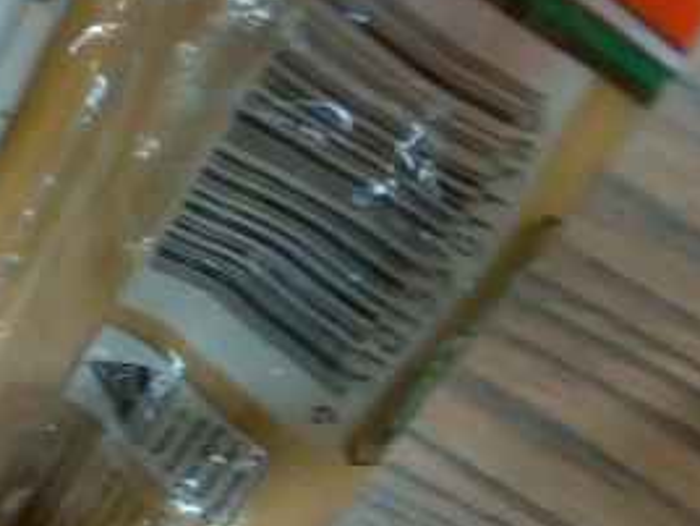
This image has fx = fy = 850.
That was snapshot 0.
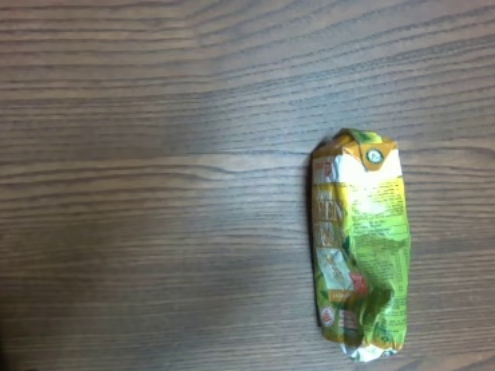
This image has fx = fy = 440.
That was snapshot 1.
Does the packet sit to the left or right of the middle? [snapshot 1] right
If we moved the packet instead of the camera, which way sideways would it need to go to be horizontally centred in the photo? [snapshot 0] right
